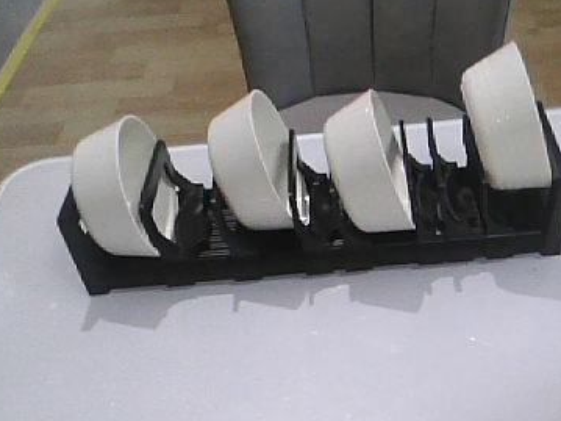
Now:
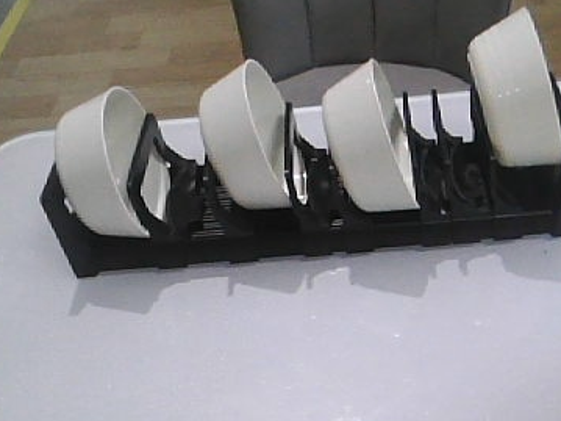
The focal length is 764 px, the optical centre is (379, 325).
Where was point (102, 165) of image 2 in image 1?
[116, 188]
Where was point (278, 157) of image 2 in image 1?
[282, 181]
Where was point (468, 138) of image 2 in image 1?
[461, 163]
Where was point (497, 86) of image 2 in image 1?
[488, 115]
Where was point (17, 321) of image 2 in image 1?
[33, 336]
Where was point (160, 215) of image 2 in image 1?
[169, 235]
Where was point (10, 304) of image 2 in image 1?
[25, 320]
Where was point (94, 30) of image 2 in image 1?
[99, 61]
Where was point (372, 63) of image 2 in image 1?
[371, 93]
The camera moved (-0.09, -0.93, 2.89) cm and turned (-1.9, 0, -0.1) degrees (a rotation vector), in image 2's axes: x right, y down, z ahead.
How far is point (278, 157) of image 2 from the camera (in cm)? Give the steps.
In image 1: (282, 181)
Lens distortion: small
Without the rotation = (282, 181) rotated by (1.9, 0, 0.1) degrees = (282, 154)
Disparity in x = 282 - 278 = 4 px, too small to triangulate
Estimated depth: about 59.5 cm
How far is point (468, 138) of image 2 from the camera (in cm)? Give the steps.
In image 1: (461, 163)
Lens distortion: small
Without the rotation = (461, 163) rotated by (1.9, 0, 0.1) degrees = (462, 136)
Disparity in x = 462 - 468 = -6 px, too small to triangulate
Estimated depth: about 70.4 cm
